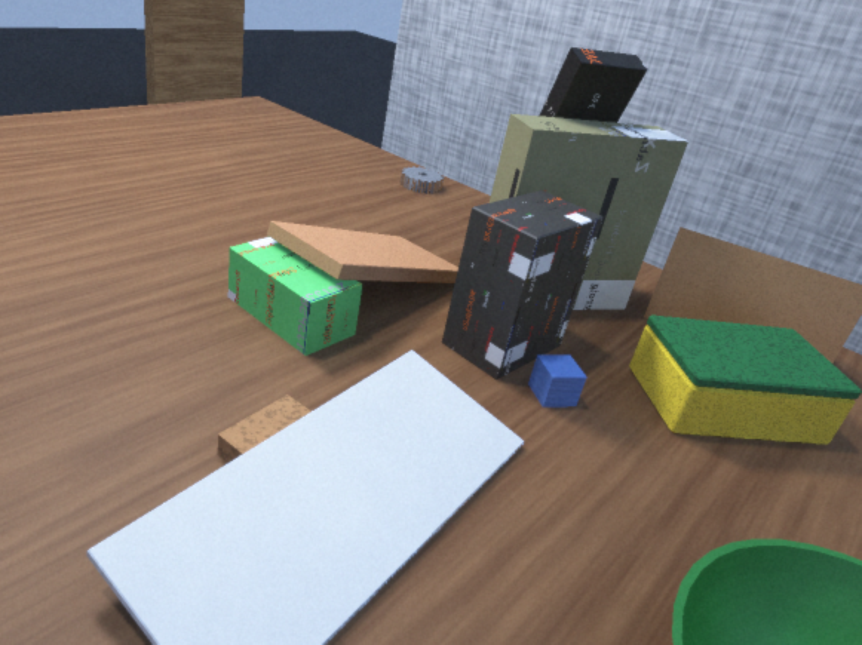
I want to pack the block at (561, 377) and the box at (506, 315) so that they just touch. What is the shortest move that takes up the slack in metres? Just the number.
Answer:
0.012
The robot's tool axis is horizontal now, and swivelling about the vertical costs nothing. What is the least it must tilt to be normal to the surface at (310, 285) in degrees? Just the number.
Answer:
90
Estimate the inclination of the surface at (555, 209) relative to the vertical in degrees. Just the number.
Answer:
90
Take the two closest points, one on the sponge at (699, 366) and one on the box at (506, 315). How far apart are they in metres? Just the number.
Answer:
0.042
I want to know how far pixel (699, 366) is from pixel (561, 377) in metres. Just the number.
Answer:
0.070
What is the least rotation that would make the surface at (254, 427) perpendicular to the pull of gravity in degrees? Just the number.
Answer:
0
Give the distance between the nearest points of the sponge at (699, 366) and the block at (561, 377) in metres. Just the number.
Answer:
0.046
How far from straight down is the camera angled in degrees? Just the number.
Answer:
59
